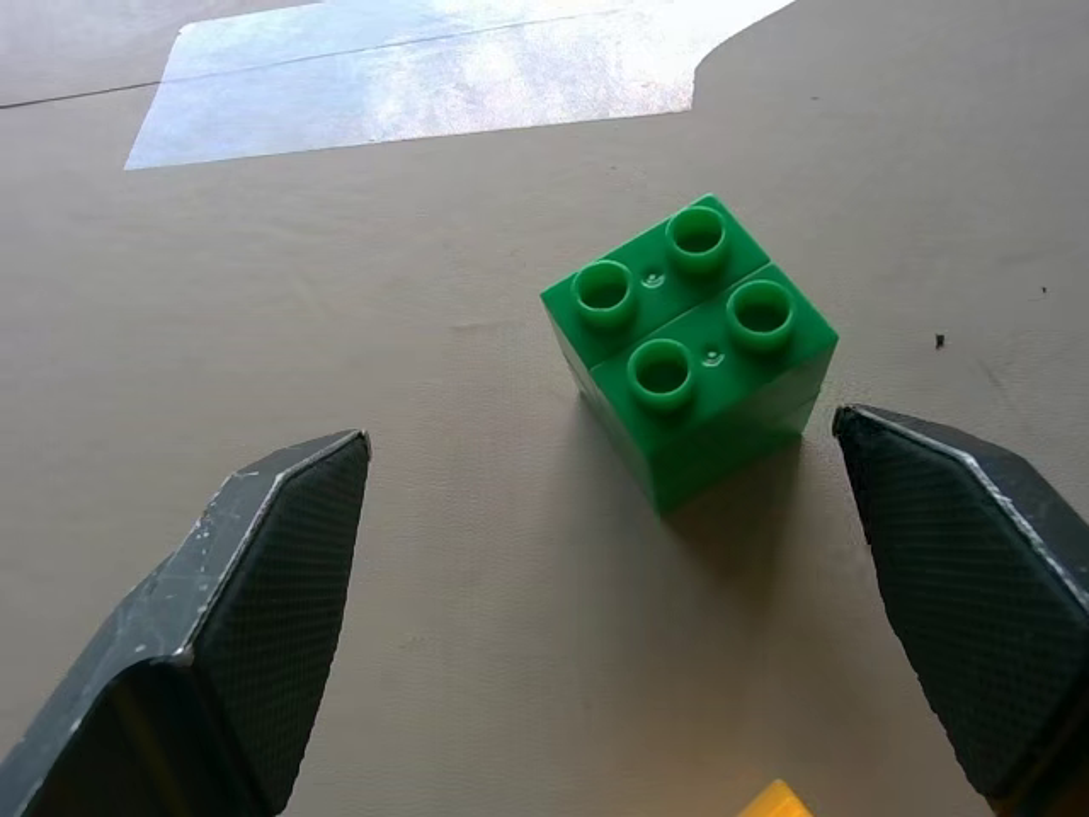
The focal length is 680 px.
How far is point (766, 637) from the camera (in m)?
0.111
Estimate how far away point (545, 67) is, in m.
0.191
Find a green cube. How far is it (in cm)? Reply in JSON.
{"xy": [698, 353], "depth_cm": 10.0}
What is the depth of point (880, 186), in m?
0.146
